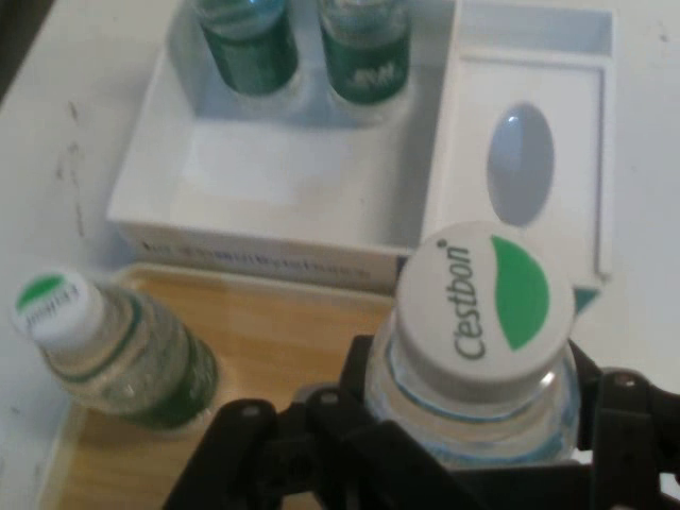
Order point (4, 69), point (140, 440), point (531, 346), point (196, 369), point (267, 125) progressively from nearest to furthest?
1. point (531, 346)
2. point (196, 369)
3. point (140, 440)
4. point (267, 125)
5. point (4, 69)

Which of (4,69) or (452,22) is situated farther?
(4,69)

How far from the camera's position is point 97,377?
28.1 centimetres

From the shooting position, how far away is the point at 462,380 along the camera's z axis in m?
0.12

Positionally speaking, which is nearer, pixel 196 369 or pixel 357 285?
pixel 196 369

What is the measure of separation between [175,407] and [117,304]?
0.09 metres

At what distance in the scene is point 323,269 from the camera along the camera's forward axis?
41.1cm

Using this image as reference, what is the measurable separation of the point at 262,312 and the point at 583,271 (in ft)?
0.68

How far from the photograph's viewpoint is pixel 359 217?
0.47m

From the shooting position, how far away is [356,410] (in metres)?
0.13

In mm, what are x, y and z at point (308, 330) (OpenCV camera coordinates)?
(-22, 52, 433)

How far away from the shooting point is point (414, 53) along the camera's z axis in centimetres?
51.1

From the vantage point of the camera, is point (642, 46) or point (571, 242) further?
point (642, 46)

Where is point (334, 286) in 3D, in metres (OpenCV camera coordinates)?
(-0.004, 0.022, 0.436)

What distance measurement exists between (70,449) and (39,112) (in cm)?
27.1

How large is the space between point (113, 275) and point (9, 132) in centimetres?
16.0

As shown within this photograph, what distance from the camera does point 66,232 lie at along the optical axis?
0.48m

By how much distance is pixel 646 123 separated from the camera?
0.48 meters

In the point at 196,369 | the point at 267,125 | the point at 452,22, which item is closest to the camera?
the point at 196,369

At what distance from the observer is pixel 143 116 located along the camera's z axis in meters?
0.42

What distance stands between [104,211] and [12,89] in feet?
0.48

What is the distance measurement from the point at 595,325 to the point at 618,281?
37mm

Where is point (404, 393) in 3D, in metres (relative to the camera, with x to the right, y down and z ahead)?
(0.014, 0.030, 0.137)
